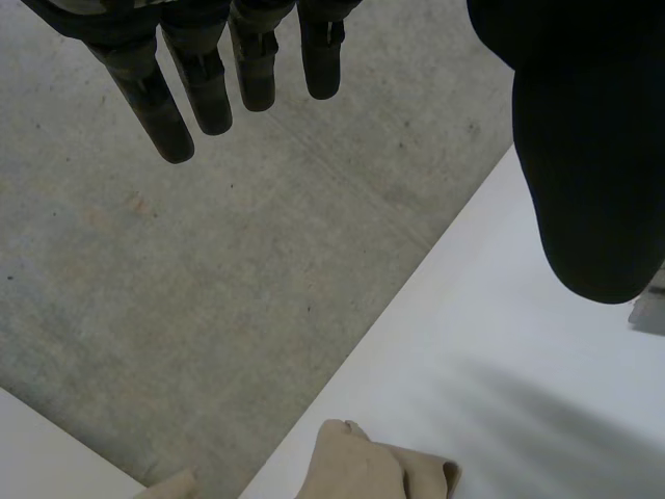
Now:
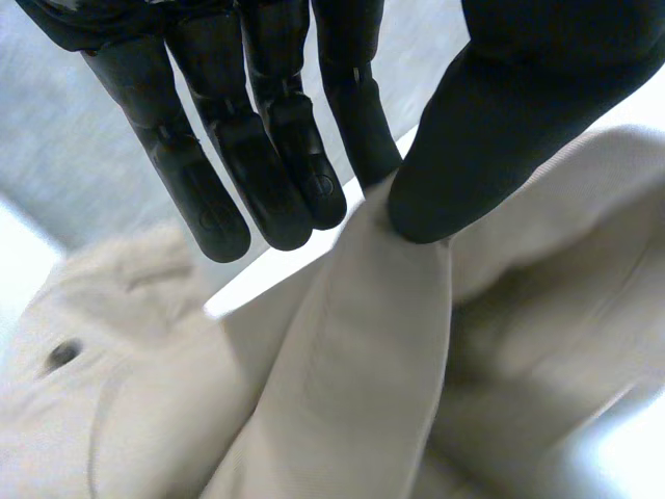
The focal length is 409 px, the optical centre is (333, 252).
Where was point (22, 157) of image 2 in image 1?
[98, 411]
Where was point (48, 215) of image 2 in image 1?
[117, 449]
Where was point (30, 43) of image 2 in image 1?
[99, 334]
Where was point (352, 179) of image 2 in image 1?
[340, 366]
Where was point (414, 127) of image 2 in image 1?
[380, 314]
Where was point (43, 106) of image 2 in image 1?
[109, 372]
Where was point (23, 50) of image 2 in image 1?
[95, 340]
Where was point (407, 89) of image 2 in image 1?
[368, 287]
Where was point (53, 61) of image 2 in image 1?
[113, 341]
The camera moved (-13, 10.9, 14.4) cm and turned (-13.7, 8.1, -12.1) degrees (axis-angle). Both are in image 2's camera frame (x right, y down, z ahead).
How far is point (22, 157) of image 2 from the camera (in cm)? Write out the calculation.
In image 1: (98, 411)
Lens distortion: small
Without the rotation = (98, 411) rotated by (13.7, -8.1, 12.1) degrees = (8, 257)
Parallax in y = 257 − 157 = 100 px
Pixels from centre = 257 − 252 = 5 px
Depth = (focal length × move down − pixels from centre × move ahead) ÷ parallax = (409 × 10.9 − 5 × 14.4) ÷ 100 = (4458.1 − 72) ÷ 100 = 4386.1 ÷ 100 = 43.9 cm
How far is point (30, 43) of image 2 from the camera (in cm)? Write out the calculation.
In image 1: (99, 334)
Lens distortion: small
Without the rotation = (99, 334) rotated by (13.7, -8.1, 12.1) degrees = (14, 177)
Parallax in y = 177 − 43 = 134 px
Pixels from centre = 177 − 252 = -75 px
Depth = (focal length × move down − pixels from centre × move ahead) ÷ parallax = (409 × 10.9 − (-75) × 14.4) ÷ 134 = (4458.1 − (-1080)) ÷ 134 = 5538.1 ÷ 134 = 41.3 cm
